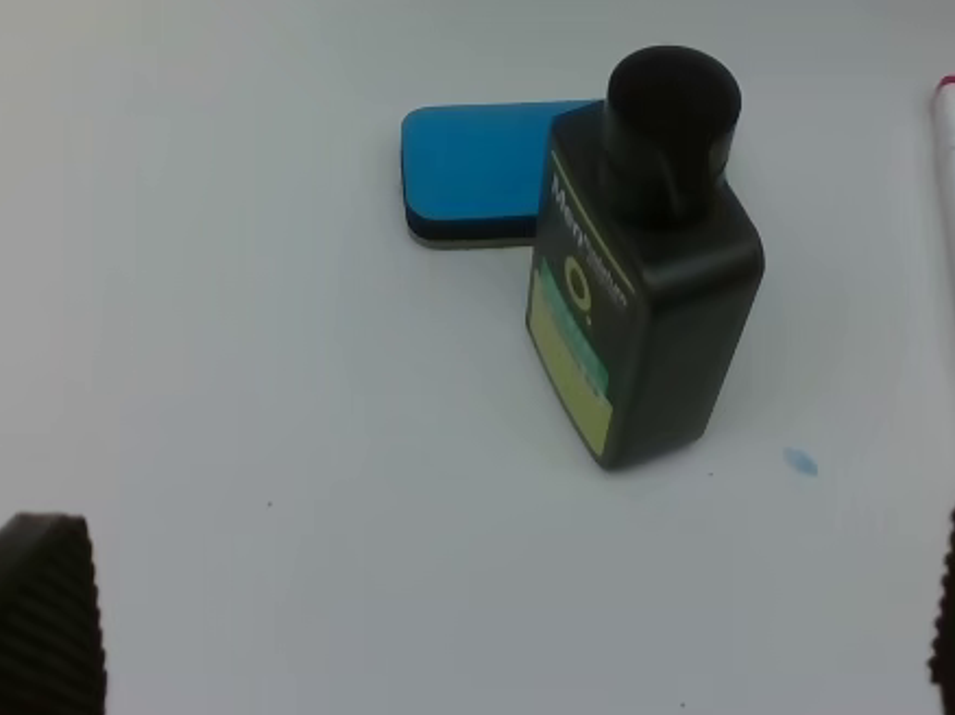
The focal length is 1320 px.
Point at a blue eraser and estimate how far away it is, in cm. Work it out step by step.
Location: (472, 155)
Edges: (496, 105), (496, 243)
Span in the image = 243 - 105 = 138 px
Real span ≈ 5.0 cm
Distance = focal length × real span / span in the image = 1320 × 5.0 / 138 = 47.8 cm
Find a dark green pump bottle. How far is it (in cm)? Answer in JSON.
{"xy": [650, 253], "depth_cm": 32.4}
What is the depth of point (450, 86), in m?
0.488
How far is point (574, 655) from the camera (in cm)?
36.9
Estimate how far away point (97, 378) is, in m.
0.409
